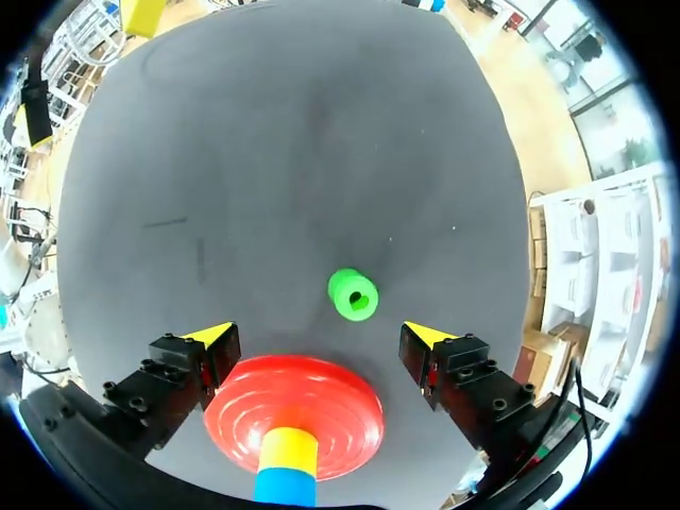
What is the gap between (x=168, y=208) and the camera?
0.16 m

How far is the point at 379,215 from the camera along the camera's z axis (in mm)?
168

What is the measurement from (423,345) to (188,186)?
0.21 metres

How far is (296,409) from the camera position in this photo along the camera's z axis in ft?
0.47

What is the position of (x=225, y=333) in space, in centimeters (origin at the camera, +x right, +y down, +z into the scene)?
(-4.6, 3.8, 8.8)

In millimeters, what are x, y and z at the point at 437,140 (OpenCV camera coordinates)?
(98, -97, 168)

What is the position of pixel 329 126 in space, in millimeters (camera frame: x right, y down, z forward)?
(2, -101, 167)

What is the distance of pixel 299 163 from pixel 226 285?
0.368ft

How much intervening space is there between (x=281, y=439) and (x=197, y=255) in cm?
17.0

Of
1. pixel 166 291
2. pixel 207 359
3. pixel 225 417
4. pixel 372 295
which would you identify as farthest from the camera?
pixel 166 291

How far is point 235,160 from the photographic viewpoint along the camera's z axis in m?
0.17

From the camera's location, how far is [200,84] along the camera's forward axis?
165 mm

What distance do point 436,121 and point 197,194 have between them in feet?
0.74

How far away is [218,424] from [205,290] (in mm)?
128

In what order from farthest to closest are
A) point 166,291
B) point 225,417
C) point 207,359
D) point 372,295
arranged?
point 166,291, point 225,417, point 372,295, point 207,359

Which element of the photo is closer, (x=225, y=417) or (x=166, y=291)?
(x=225, y=417)

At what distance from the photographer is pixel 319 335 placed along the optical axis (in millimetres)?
166

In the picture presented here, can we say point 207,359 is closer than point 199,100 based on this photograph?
Yes

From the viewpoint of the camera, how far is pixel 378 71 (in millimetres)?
168

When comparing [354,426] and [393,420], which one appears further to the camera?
[393,420]

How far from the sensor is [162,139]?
6.45 inches

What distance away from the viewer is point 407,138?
16.8 cm

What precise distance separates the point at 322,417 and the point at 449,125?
28.1 cm
